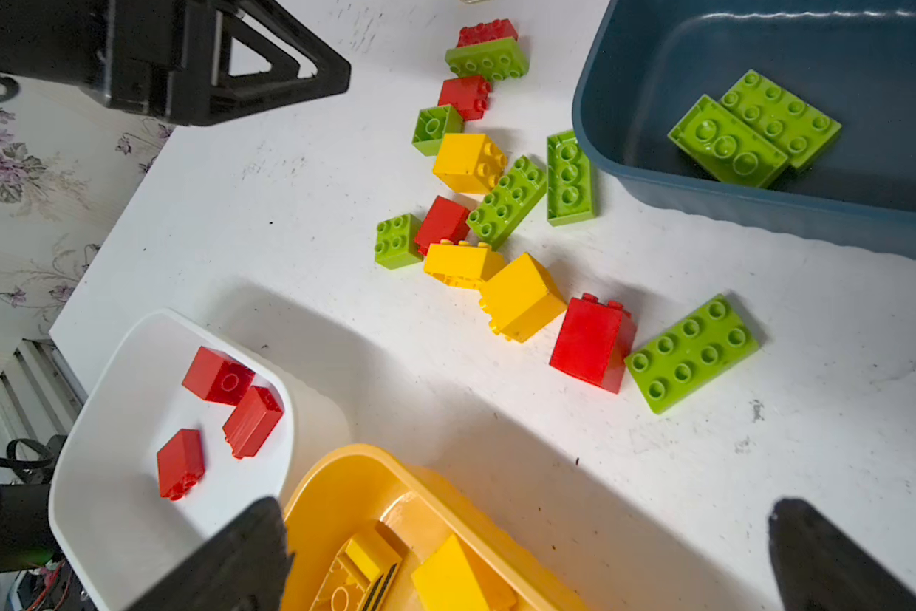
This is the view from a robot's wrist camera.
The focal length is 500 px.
Suppose the image is cut in two down the middle and only the left piece is saved. Is the green brick at pixel (x=708, y=343) in the saved piece?

no

Suppose the image is mirrored across its vertical midline. Is the red lego at pixel (x=600, y=327) then right or left of centre?

left

Which side should I shove the white plastic tray at pixel (x=127, y=533) from, right or left, so it slides out of the frame across the more distant side edge?

left

